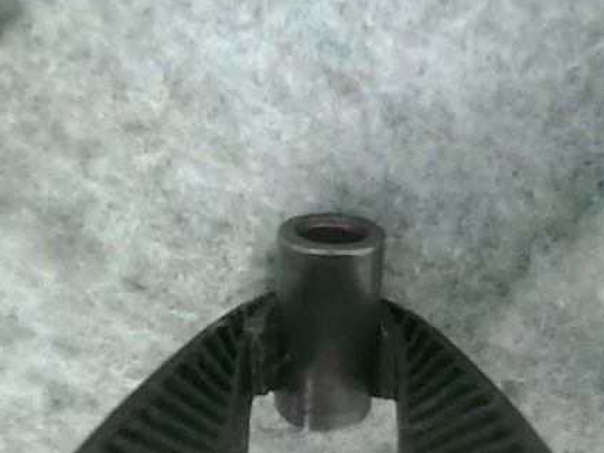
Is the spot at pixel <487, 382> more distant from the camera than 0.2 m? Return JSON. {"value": false}
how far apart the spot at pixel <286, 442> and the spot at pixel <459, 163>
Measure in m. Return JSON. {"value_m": 0.065}
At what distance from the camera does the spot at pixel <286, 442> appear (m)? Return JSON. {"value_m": 0.130}
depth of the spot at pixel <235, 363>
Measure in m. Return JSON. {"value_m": 0.104}
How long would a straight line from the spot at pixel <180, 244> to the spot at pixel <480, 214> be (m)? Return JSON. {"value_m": 0.054}
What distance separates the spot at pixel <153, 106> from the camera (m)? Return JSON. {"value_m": 0.111}
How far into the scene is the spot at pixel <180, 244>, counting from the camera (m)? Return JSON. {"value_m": 0.118}
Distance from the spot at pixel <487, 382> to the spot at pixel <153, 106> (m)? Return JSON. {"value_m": 0.071}
